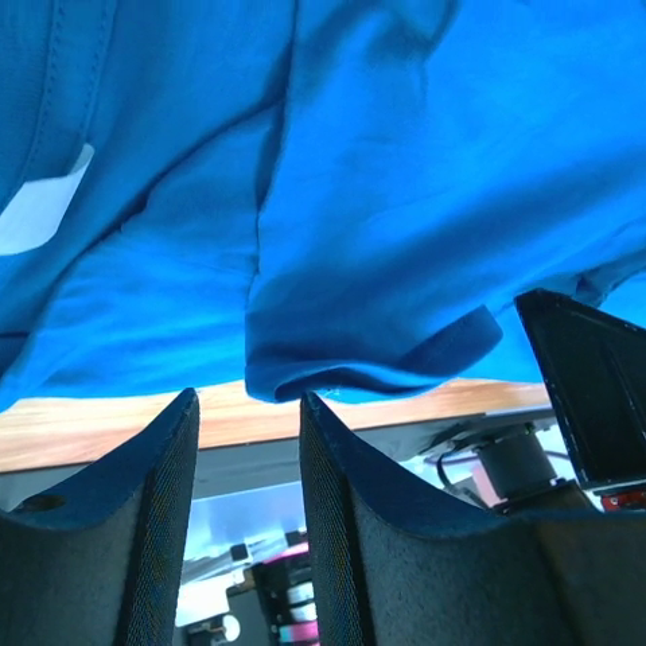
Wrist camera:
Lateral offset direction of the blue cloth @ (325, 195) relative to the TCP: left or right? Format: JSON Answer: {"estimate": "right"}
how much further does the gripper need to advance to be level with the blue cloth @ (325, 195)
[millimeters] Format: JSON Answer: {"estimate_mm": 28}
